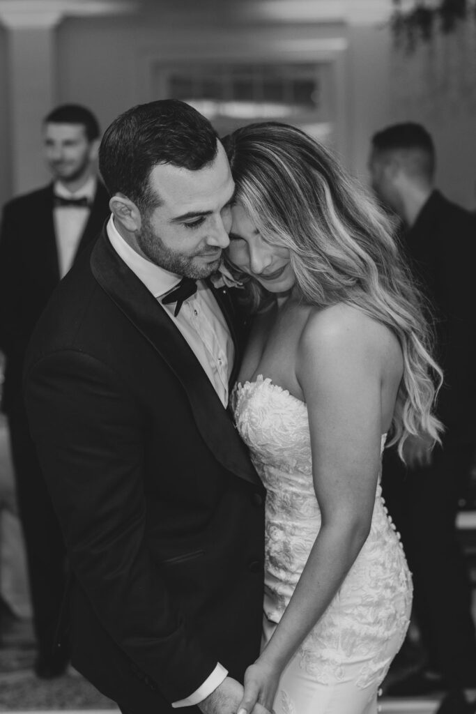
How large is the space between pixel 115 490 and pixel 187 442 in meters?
0.17

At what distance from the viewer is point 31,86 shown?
7000 mm

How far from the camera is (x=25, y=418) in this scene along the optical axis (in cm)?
325

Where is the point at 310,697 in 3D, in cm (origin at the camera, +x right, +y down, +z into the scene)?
(14, 67, 183)

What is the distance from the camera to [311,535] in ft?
6.23

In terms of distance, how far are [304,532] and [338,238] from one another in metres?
0.60

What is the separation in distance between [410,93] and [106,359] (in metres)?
6.10

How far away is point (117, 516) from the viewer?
160 centimetres

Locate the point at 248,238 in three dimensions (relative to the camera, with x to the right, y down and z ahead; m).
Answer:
(0.02, -0.23, 1.78)

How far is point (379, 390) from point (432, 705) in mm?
1684

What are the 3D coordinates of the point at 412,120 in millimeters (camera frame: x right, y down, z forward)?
(1335, -1806, 7051)

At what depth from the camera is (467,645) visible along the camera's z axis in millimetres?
3047

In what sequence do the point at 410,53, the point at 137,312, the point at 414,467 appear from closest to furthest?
the point at 137,312, the point at 414,467, the point at 410,53

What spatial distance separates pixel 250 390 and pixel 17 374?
1.64 m

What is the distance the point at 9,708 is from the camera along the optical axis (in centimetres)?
322

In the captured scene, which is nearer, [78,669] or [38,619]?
[78,669]

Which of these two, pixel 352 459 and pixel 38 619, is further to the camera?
pixel 38 619

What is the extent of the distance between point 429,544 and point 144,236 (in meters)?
1.88

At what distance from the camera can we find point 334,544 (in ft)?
5.62

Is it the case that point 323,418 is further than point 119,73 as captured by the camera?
No

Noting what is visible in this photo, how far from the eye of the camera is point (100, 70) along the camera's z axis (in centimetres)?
718

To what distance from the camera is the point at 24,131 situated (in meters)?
6.95

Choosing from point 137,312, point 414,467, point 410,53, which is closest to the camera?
point 137,312
